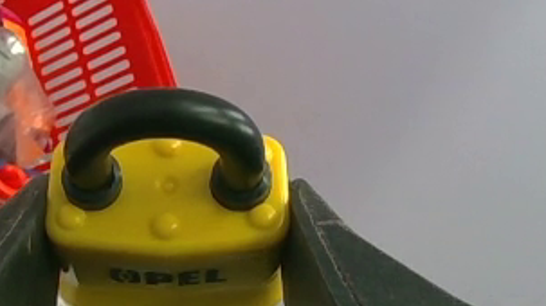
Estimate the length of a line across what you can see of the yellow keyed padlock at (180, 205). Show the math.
True size ≈ 4.3 cm
Edge pixels: (47, 205), (287, 205)
Size in the image = 287 - 47 = 240 px
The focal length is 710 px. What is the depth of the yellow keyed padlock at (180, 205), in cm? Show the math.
Distance = focal length × true size / size in the image = 710 × 4.3 / 240 = 12.7 cm
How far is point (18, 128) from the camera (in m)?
0.59
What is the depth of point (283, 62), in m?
0.85
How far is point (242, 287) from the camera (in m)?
0.13
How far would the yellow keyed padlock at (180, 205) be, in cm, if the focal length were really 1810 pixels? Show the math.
Distance = focal length × true size / size in the image = 1810 × 4.3 / 240 = 32.4 cm
